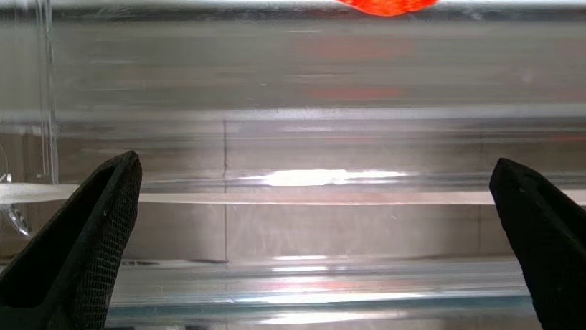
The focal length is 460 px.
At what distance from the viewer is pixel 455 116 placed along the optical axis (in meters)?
0.320

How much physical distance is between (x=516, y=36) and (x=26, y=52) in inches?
12.60

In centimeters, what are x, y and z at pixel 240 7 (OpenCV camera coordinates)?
(-3.5, -10.2, 30.7)

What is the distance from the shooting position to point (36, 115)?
0.991 ft

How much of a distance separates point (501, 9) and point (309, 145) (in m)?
0.156

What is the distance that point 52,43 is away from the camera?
0.301 meters

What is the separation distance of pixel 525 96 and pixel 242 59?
7.52 inches

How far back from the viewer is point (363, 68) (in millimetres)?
314

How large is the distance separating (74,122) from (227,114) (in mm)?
101

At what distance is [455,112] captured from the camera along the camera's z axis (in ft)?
1.049

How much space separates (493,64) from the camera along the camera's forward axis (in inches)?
12.57

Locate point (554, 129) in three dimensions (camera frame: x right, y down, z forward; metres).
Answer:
(0.176, -0.024, 0.323)

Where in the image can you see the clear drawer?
(279, 285)

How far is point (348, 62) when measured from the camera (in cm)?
31.4

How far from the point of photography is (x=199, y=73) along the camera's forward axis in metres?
0.309
